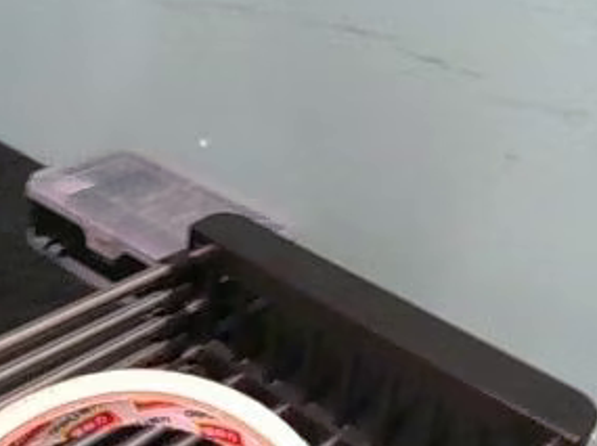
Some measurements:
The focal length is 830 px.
The spot at pixel (346, 114) appears at a camera distance of 47.4 cm.
The spot at pixel (239, 342) appears at a camera distance of 43.3 cm.
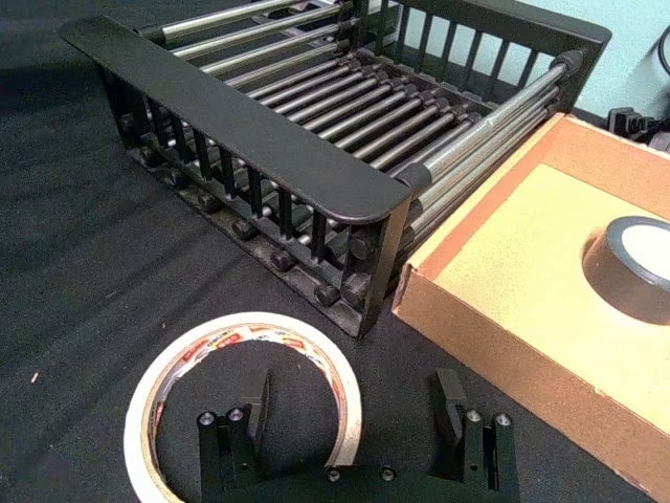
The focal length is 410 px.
The white tape at pixel (158, 378) appears at a camera distance of 17.2 cm.
The spot at pixel (527, 391) appears at a camera distance of 17.6 cm.
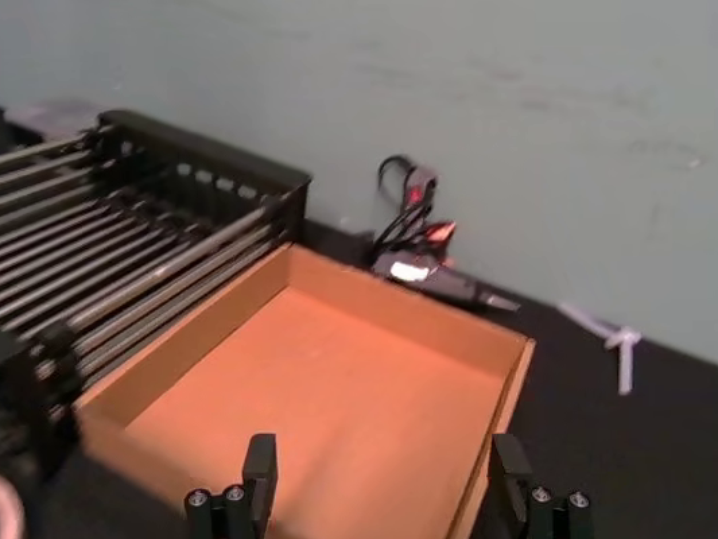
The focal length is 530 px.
The spot at pixel (125, 483) appears at a camera distance of 27.4 cm.
The spot at pixel (651, 336) appears at a camera distance of 44.0 cm.
